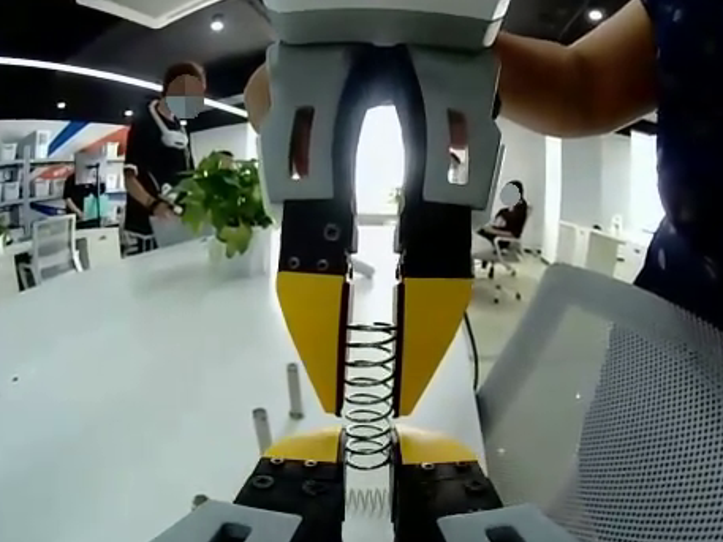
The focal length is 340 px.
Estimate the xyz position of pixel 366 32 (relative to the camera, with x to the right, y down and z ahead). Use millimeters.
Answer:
(1, -82, 94)

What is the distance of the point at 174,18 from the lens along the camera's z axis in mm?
1989

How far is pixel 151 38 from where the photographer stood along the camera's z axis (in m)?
2.578

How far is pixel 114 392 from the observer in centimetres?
30.5

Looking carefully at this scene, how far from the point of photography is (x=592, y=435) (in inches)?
7.23

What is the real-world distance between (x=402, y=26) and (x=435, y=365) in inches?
4.35

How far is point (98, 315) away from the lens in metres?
0.538

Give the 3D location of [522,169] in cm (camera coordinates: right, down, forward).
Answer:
(235.1, -149.5, 436.1)

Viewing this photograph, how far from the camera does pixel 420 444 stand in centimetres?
9.4

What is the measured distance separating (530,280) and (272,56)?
4.238 meters

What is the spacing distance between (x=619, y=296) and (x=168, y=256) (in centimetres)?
133.4

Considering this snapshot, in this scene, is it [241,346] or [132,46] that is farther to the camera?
[132,46]

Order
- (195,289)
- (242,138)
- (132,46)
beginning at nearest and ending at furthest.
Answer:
(195,289)
(132,46)
(242,138)

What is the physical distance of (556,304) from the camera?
0.919 feet

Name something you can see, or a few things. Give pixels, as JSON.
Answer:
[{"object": "spring", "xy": [370, 410]}]

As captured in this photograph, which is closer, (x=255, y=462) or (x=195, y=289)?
(x=255, y=462)

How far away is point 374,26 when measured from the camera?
0.090 meters

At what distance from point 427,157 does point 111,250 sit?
3.461 metres
